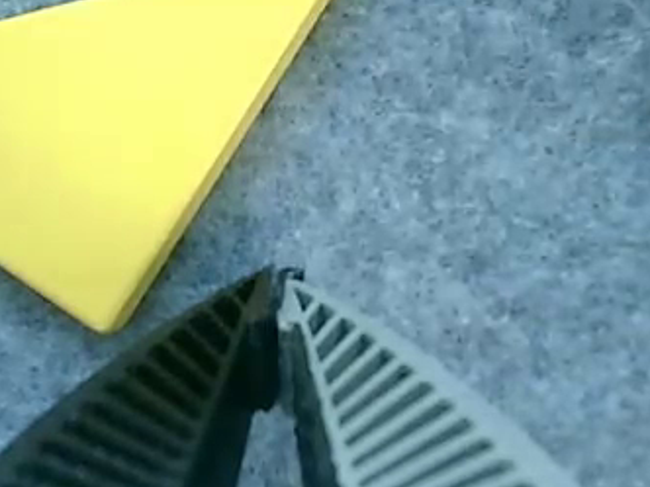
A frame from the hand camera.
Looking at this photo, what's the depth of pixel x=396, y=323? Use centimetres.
Approximately 12.9 cm
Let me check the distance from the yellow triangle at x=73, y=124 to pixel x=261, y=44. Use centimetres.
Approximately 2.9 cm
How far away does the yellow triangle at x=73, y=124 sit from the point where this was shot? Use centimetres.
Approximately 12.2 cm
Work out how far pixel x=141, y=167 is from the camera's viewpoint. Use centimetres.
Approximately 12.2 cm
